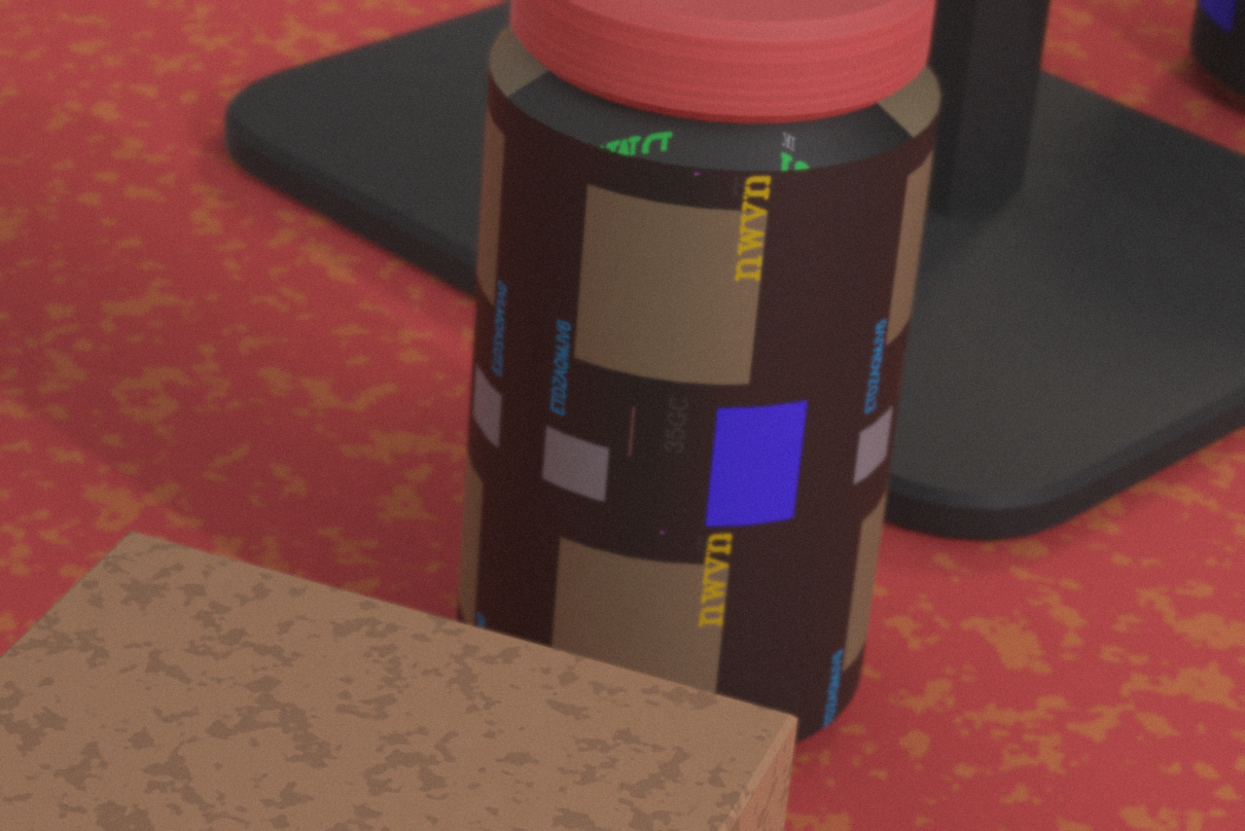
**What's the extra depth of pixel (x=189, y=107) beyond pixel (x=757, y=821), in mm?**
~336 mm

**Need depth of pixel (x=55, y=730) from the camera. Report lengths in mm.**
~347 mm

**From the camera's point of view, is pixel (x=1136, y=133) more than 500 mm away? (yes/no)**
Yes

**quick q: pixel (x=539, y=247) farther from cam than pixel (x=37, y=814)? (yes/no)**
Yes

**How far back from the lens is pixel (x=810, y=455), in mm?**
~461 mm

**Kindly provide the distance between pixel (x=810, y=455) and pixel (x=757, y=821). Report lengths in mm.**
~115 mm

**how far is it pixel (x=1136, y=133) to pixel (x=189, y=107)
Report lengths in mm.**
~206 mm

